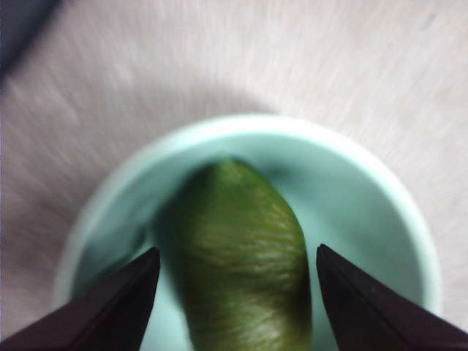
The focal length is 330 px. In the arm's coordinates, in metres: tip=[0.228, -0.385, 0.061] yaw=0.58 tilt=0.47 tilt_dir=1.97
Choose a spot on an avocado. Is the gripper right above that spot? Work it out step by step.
Avocado: pixel (241, 256)
Going straight down, the gripper lands at: (242, 255)
Gap right in the image: about -0.002 m
Gap up in the image: about 0.002 m
Image right, in the arm's axes = (cos(yaw), sin(yaw)) = (cos(0.58), sin(0.58)) = (0.836, 0.548)
Image up, in the arm's axes = (-sin(yaw), cos(yaw)) = (-0.548, 0.836)
Move = gap right * image right + gap up * image up = -0.002 * (0.836, 0.548) + 0.002 * (-0.548, 0.836) = (-0.003, 0.001) m
New position = tip + move = (0.228, -0.385) + (-0.003, 0.001) = (0.225, -0.384) m
Distance to move = sqrt((-0.003)^2 + 0.001^2) = 0.003 m
Lined up (within 0.02 m)? 0.003 < 0.02, so yes
